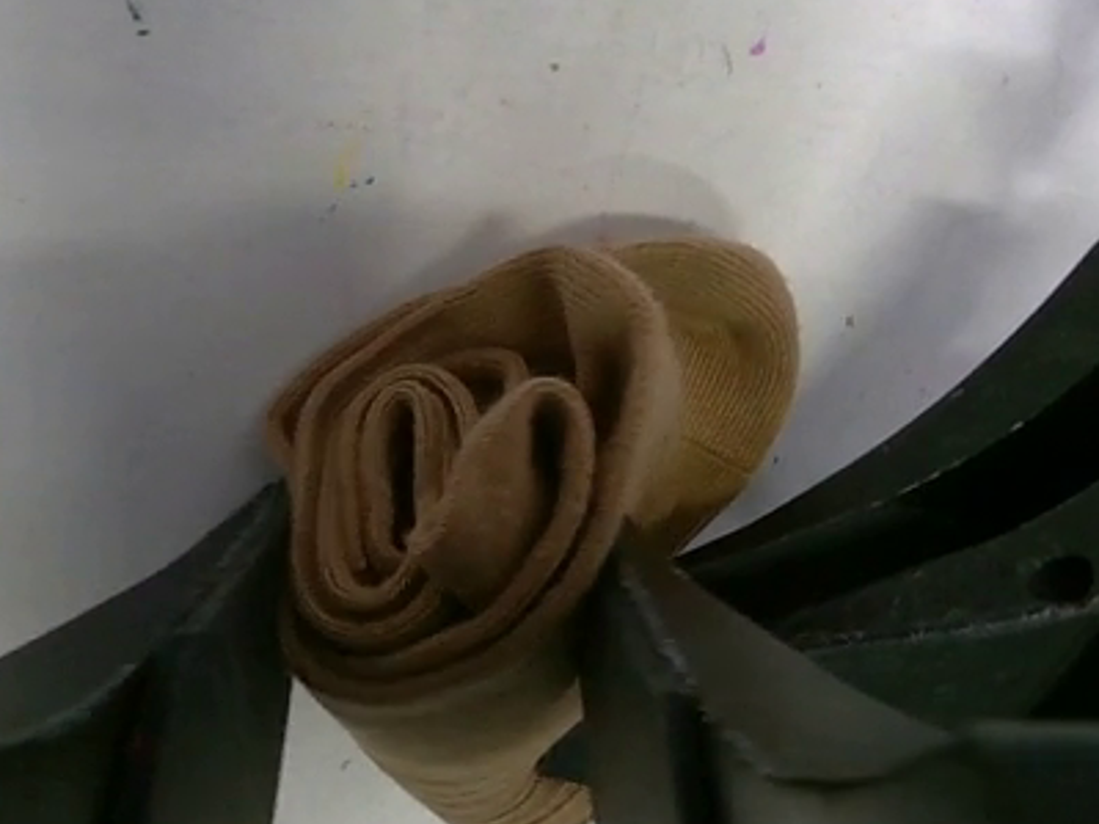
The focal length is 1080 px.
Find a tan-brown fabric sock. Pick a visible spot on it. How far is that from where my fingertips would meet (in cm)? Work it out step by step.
Where the fingertips would meet: pixel (440, 515), depth ≈ 14.9 cm
Tan-brown fabric sock: pixel (472, 447), depth ≈ 12.4 cm
Forward = object depth - fingertip depth = 12.4 - 14.9 = -2.5 cm
Right of the fingertips ≈ 0.5 cm
Down from the fingertips ≈ -1.1 cm
Straight-line distance = √(forward² + right² + down²) = √((-2.5)² + 0.5² + (-1.1)²) = 2.8 cm
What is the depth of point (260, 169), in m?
0.13
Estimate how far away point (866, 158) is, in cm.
19.8
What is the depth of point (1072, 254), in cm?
25.6
